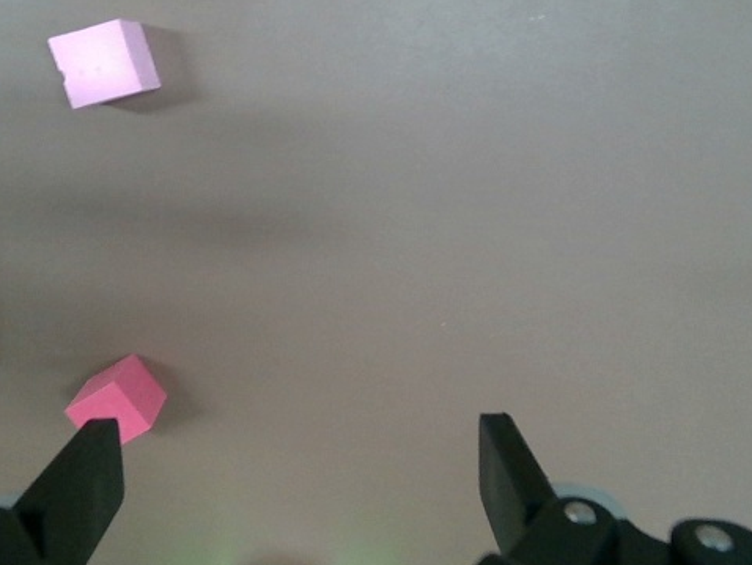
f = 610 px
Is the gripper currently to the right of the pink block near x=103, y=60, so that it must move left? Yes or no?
yes
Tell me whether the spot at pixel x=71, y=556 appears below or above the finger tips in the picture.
below
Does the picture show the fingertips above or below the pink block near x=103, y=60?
below
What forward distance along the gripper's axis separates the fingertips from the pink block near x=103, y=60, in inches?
14.0 in
